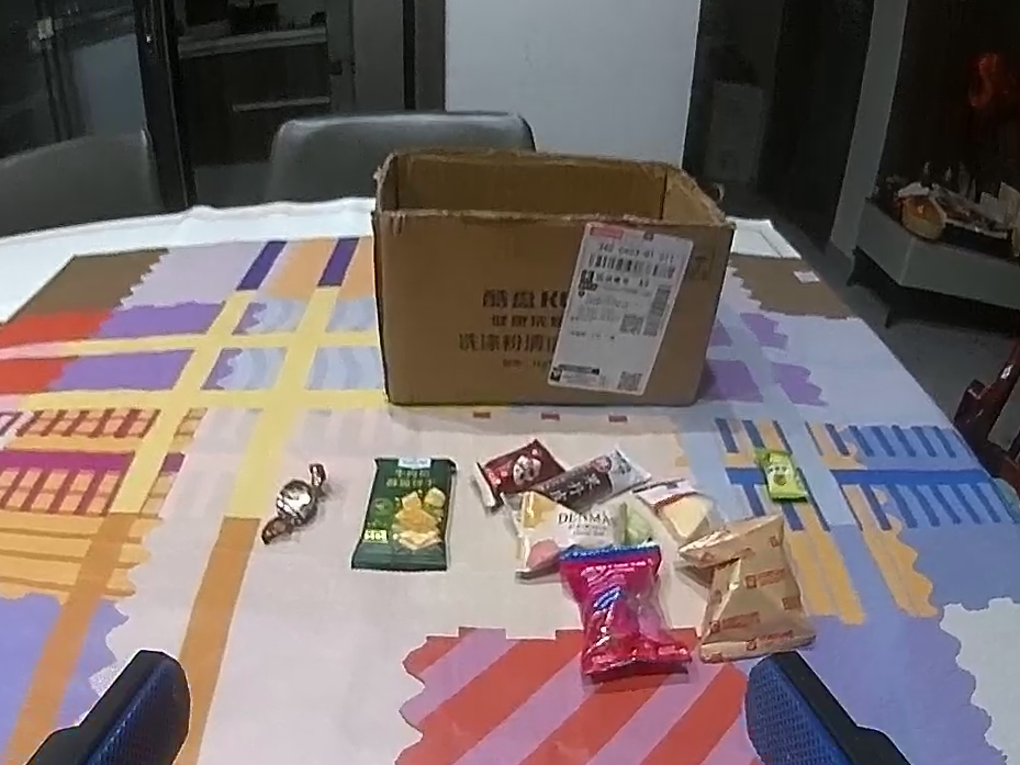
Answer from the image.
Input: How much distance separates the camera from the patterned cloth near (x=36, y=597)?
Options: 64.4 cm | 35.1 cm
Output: 35.1 cm
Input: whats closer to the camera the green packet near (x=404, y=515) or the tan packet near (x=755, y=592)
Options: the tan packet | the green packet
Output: the tan packet
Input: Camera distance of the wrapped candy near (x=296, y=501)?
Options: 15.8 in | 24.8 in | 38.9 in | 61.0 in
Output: 15.8 in
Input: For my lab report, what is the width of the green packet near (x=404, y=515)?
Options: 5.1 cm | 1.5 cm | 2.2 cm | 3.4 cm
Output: 5.1 cm
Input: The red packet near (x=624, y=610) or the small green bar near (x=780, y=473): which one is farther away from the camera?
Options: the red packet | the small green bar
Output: the small green bar
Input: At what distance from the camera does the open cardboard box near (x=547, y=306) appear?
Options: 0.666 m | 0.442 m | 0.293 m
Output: 0.442 m
